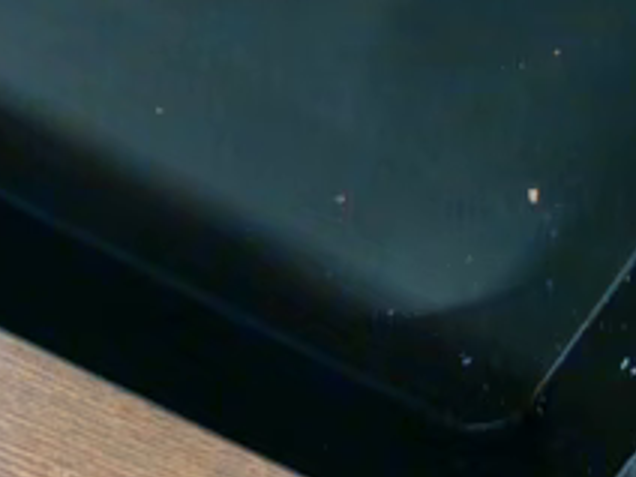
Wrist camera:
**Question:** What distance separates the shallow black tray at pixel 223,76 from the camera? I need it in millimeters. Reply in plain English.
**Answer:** Roughly 225 millimetres.

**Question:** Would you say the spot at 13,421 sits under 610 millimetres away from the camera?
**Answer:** yep

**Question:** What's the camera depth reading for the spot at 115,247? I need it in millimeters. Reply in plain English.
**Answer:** Approximately 239 millimetres.

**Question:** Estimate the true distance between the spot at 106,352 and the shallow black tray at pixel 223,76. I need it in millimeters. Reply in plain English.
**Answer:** roughly 67 millimetres

